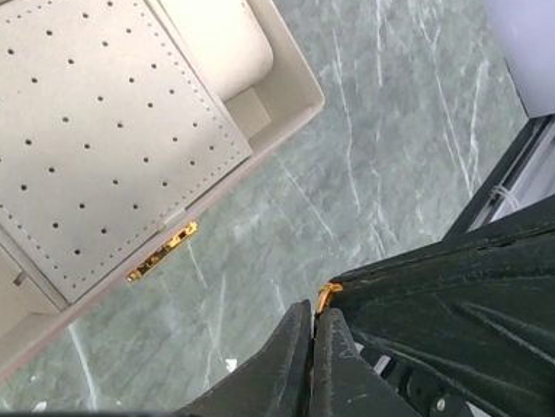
Could you estimate how far point (294, 275) is from the camera? (in inches)
14.8 in
Report the depth value at point (150, 228). (in inches)
9.1 in
What distance is point (250, 390) from the camera at? (in inches)
3.5 in
What's the depth of point (205, 250) in this frame? (in inches)
13.3 in
